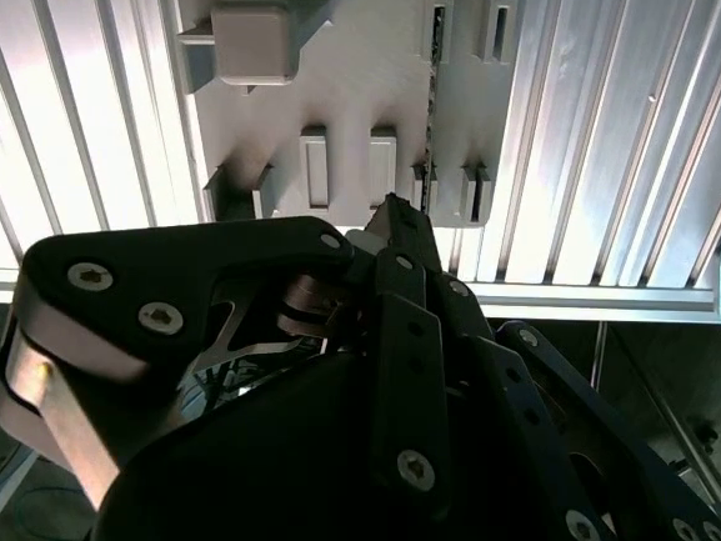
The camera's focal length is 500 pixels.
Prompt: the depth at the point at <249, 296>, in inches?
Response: 4.1 in from the camera.

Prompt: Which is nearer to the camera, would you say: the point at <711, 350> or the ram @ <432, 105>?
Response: That would be the ram @ <432, 105>.

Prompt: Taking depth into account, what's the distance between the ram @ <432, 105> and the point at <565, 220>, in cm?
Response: Somewhere around 14.1 cm.

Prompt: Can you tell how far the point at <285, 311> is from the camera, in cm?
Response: That's 11.2 cm.

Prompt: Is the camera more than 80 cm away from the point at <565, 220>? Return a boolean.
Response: False

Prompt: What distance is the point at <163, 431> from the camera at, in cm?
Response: Roughly 7.3 cm.

